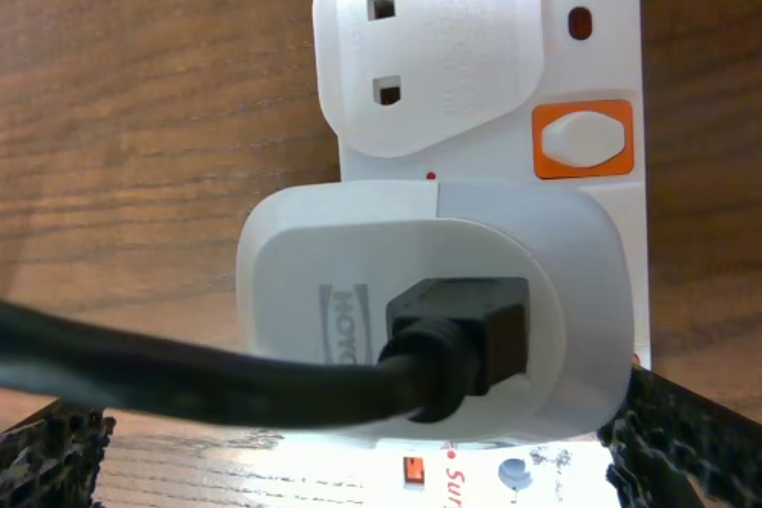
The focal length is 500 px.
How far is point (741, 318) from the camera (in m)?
0.118
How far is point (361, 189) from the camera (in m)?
0.085
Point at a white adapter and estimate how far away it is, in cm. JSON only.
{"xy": [479, 56], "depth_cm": 10.1}
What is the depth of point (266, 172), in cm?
14.9
